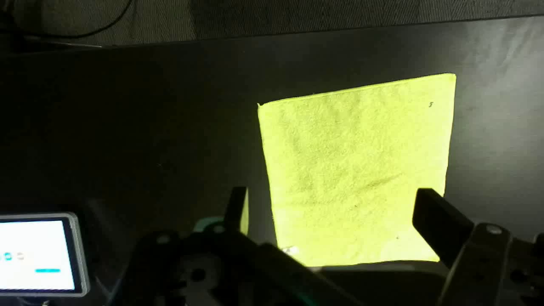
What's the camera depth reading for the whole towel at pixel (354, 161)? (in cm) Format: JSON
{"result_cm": 55.8}

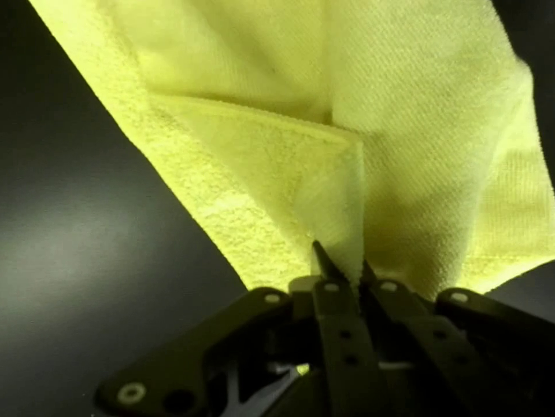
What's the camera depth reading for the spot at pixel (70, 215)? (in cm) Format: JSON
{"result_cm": 23.7}

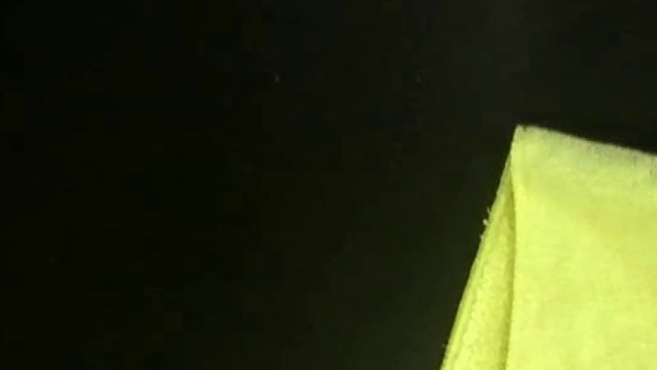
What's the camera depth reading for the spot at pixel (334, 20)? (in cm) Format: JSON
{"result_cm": 36.5}

